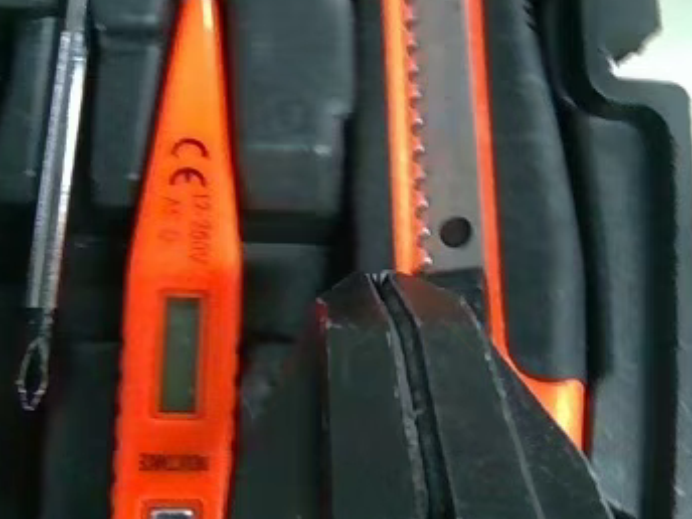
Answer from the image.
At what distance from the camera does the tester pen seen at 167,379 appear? Somewhere near 4.5 inches.
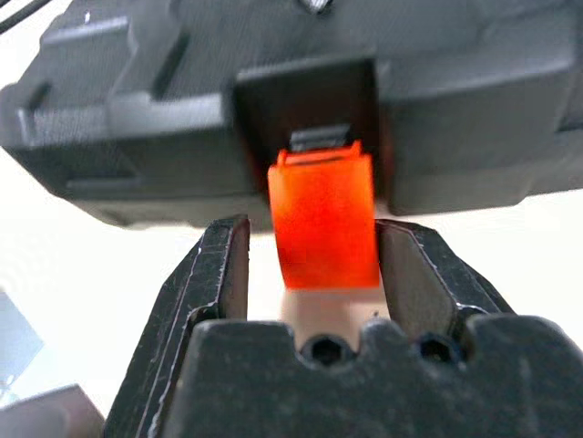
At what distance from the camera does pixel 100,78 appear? Somewhere near 4.3 inches.
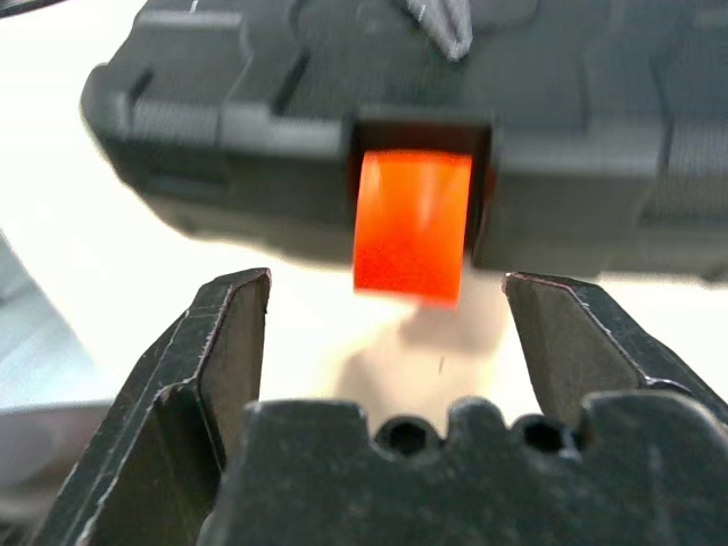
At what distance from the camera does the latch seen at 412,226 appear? Somewhere near 4.1 inches.
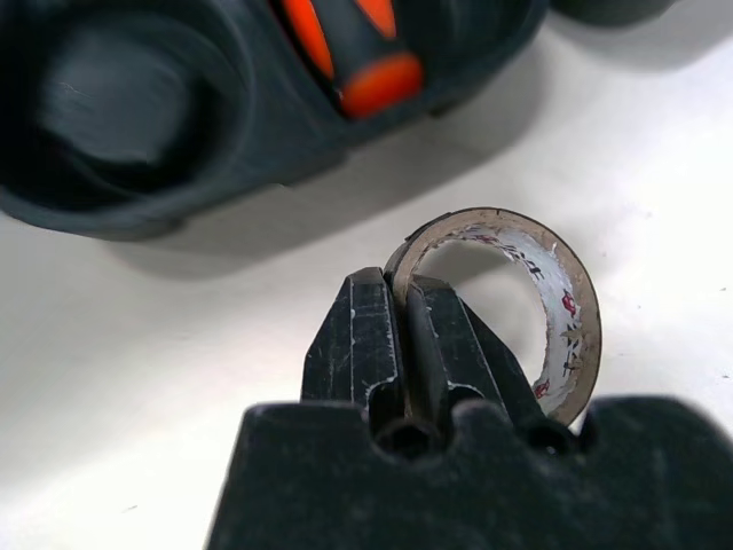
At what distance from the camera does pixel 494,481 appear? Somewhere near 2.0 inches.
